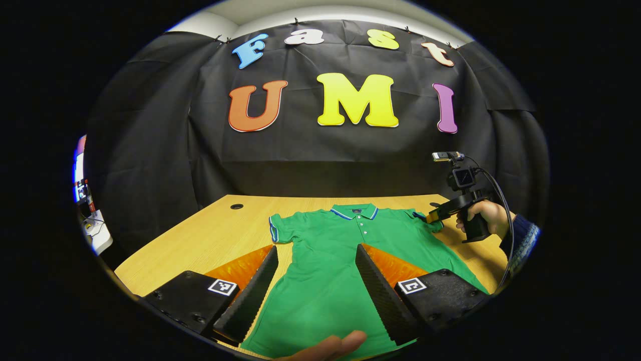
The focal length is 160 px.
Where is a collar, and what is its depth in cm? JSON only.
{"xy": [341, 211], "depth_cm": 52.1}
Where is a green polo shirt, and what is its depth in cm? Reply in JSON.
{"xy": [319, 305], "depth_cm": 17.3}
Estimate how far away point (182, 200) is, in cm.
60.2
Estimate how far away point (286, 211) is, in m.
0.532
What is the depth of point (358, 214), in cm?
49.4
